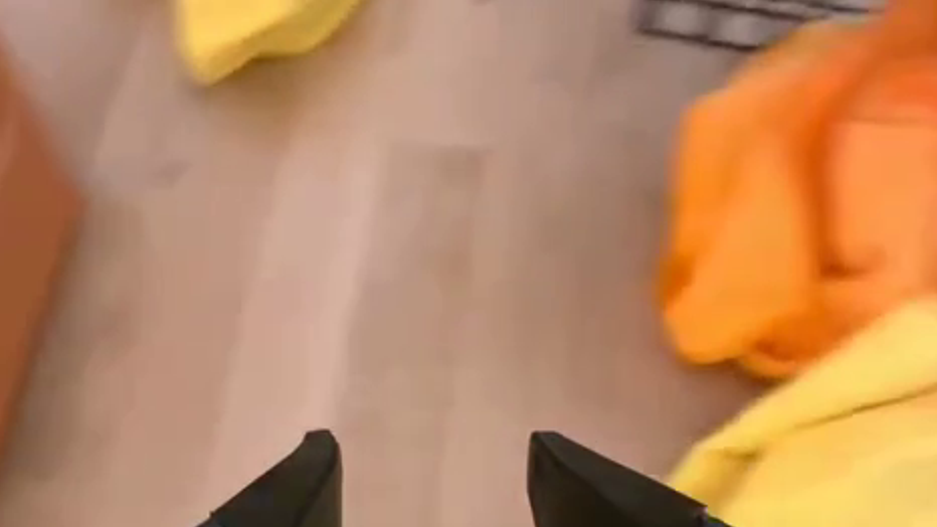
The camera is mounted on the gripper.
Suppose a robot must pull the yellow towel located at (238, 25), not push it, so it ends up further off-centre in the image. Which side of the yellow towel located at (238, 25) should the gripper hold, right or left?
left
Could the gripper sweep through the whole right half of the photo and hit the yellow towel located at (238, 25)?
no
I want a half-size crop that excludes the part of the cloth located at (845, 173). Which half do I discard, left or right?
right
